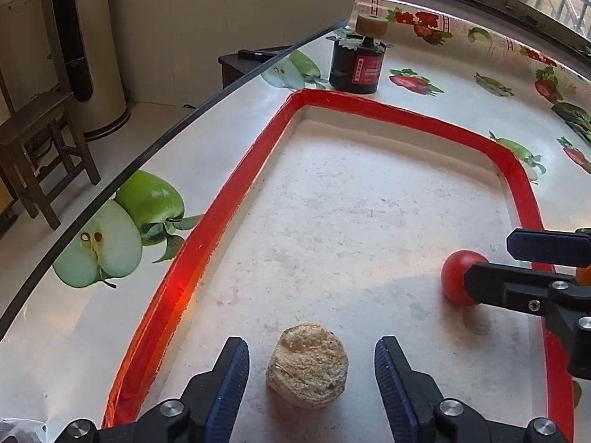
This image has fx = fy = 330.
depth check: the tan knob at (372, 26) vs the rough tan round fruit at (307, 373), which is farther In terms of distance to the camera, between the tan knob at (372, 26) and the rough tan round fruit at (307, 373) the larger belongs to the tan knob.
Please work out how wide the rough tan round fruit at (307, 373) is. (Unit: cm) The rough tan round fruit at (307, 373) is approximately 3.0 cm in width.
